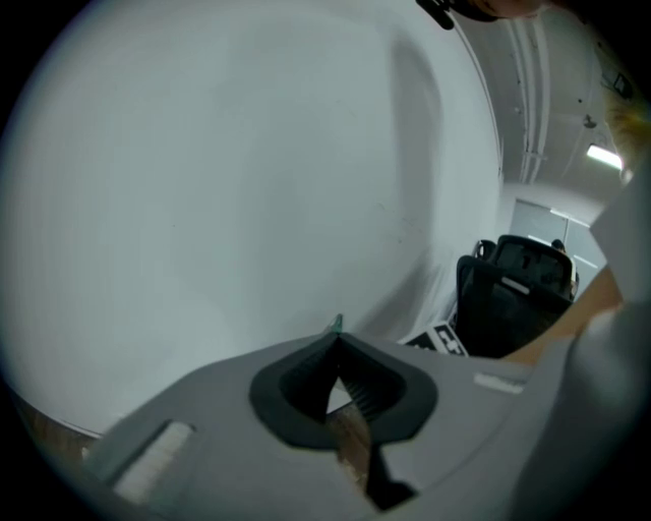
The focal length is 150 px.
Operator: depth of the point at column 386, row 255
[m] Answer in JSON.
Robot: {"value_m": 0.252}
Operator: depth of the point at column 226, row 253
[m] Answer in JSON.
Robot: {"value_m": 0.124}
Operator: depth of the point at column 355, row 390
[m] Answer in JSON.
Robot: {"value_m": 0.083}
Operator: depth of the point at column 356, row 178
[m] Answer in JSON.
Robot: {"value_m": 0.171}
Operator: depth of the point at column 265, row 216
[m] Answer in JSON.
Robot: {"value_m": 0.132}
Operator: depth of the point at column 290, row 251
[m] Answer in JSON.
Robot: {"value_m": 0.158}
